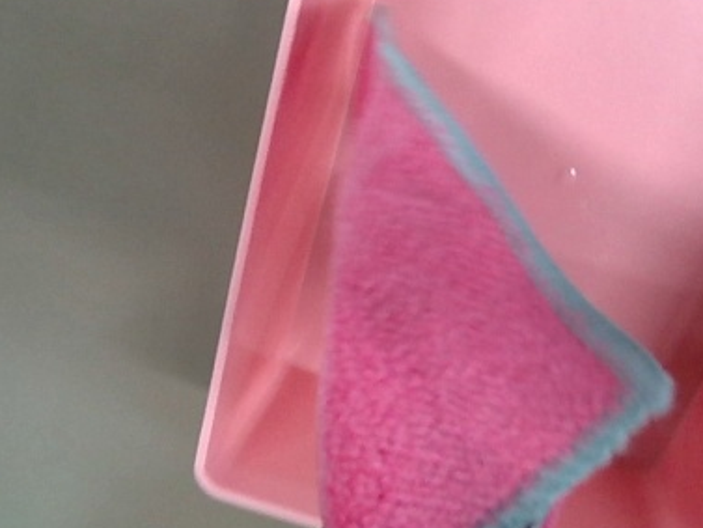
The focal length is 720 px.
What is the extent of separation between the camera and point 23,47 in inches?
14.36

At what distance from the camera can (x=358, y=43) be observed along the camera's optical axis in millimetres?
318

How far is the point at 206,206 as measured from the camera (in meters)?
0.379

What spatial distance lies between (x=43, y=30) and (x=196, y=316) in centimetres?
16.0

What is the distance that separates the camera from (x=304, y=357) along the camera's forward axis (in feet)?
1.303

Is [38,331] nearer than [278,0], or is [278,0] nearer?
[278,0]

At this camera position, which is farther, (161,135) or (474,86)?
(161,135)

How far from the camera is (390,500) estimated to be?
0.121m

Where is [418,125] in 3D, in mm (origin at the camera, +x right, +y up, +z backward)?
(19, 39, -202)

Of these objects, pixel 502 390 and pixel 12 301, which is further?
pixel 12 301

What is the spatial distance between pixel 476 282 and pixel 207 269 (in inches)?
10.34

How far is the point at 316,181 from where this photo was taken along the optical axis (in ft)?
1.118

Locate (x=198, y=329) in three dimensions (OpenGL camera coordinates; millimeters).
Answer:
(-84, -36, -410)

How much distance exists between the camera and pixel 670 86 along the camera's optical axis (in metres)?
0.310

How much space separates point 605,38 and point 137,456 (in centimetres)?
35.7

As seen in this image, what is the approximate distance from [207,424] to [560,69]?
0.716ft

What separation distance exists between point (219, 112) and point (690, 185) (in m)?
0.228

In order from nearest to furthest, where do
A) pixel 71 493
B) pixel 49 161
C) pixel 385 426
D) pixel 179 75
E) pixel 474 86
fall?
1. pixel 385 426
2. pixel 474 86
3. pixel 179 75
4. pixel 49 161
5. pixel 71 493

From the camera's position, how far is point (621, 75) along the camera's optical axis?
312mm

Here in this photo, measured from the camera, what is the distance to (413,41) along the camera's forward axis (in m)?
0.325

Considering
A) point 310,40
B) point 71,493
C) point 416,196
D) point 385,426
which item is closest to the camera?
point 385,426

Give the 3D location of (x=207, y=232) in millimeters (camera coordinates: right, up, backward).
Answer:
(-74, 16, -385)

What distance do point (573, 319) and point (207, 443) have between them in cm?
21.4
